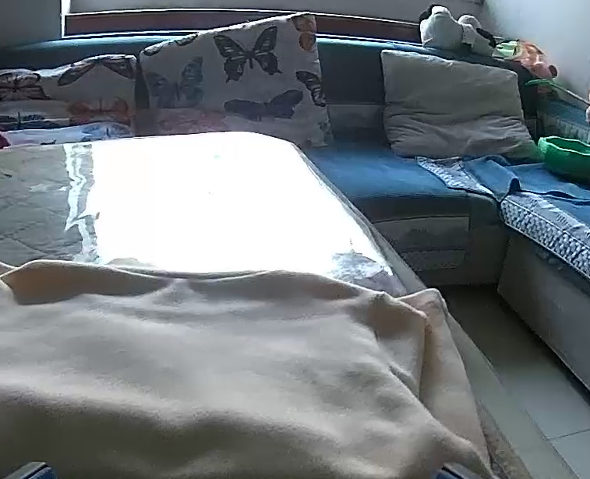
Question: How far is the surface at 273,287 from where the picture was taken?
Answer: 12.1 inches

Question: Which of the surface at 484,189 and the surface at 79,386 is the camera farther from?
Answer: the surface at 484,189

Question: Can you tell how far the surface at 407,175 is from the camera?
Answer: 69.0 inches

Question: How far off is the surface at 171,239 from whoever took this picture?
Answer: 16.1 inches

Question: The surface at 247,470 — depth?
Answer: 7.3 inches

